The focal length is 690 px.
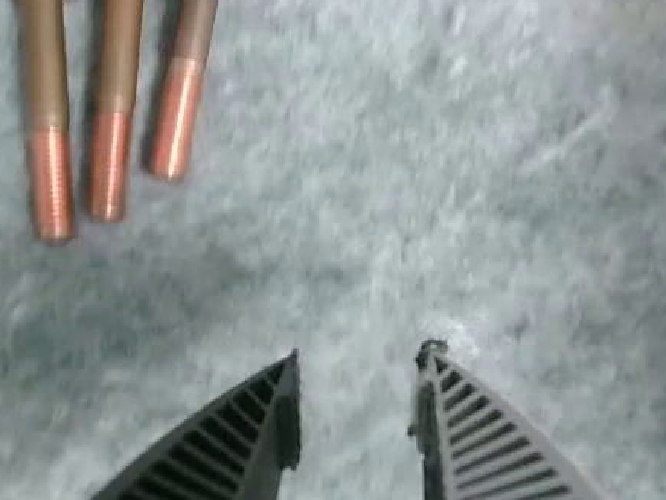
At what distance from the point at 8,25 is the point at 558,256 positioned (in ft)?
0.507

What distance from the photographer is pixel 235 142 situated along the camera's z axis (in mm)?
180

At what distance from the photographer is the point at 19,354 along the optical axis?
166 mm

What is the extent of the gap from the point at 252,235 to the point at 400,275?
39 millimetres

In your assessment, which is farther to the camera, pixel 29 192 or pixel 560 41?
pixel 560 41

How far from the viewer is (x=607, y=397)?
177 mm

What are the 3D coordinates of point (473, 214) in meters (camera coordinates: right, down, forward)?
(0.037, -0.010, 0.183)

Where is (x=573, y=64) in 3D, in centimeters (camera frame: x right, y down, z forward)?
(6.8, -5.2, 19.4)

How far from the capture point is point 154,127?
0.586ft

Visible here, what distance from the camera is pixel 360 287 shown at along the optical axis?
0.176m

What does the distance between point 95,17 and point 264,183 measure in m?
0.062

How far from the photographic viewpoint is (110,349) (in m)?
0.168

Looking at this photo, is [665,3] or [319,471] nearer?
[319,471]

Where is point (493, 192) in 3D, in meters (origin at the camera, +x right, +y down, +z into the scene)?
(0.043, -0.015, 0.184)

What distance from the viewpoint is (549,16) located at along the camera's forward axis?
197 millimetres

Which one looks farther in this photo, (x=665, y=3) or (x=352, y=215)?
(x=665, y=3)

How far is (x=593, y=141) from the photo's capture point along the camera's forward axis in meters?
0.190

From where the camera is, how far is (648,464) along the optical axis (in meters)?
0.175

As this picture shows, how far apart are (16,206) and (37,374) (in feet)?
0.136

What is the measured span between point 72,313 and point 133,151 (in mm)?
43

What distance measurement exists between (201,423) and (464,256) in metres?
0.094
